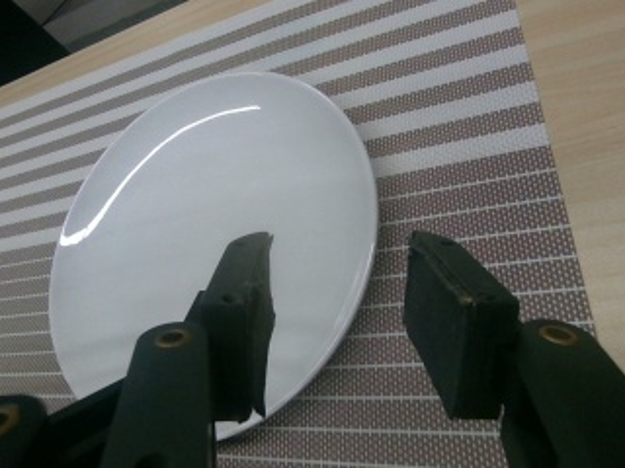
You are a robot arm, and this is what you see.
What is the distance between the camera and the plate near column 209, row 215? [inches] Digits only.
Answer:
9.3
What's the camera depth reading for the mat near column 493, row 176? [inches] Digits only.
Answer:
7.4
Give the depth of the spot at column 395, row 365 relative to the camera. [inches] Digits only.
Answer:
7.0
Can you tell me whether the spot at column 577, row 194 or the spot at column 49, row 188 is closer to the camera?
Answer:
spot at column 577, row 194
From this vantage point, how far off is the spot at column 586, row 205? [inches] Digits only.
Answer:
6.7
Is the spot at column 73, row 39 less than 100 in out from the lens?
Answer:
Yes
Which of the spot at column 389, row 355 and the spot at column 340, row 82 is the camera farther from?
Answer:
spot at column 340, row 82
